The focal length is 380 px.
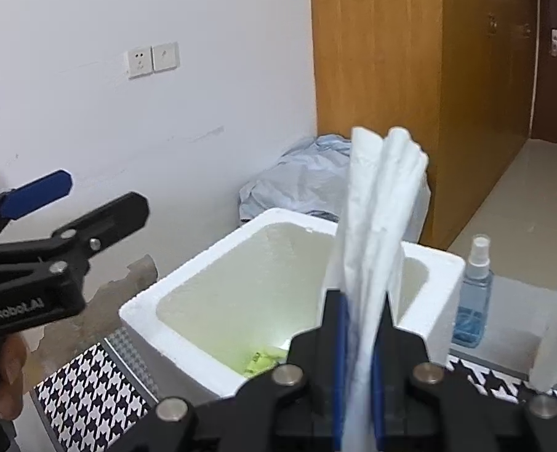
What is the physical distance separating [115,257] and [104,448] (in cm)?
93.1

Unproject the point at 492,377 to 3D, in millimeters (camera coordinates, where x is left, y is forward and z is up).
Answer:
(-207, 313, -159)

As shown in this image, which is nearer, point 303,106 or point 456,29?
point 456,29

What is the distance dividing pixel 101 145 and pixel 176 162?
0.919 feet

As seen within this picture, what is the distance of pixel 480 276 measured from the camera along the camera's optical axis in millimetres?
324

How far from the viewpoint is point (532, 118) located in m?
2.939

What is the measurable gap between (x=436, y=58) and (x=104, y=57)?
3.583ft

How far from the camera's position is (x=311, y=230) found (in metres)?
0.308

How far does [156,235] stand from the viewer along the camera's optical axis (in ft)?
4.100

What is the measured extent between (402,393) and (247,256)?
240 mm

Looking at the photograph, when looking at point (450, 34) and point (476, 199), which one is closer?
point (450, 34)

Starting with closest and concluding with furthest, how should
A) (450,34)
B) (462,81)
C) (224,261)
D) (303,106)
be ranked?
(224,261) → (450,34) → (462,81) → (303,106)

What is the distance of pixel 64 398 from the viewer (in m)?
0.360

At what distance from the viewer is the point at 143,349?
23.3 centimetres

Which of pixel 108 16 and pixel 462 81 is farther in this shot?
pixel 462 81

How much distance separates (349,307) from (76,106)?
1.073 meters

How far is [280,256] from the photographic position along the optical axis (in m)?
0.334

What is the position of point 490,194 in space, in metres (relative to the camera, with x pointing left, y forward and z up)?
(-1.363, 2.156, 0.199)

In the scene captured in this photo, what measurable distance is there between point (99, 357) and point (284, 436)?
0.433 metres

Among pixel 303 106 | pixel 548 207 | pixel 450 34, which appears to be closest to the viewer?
pixel 450 34

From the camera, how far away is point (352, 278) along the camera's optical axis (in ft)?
0.371

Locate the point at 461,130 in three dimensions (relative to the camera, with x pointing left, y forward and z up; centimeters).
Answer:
(-79.2, 147.0, 41.8)

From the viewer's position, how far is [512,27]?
179.3 cm
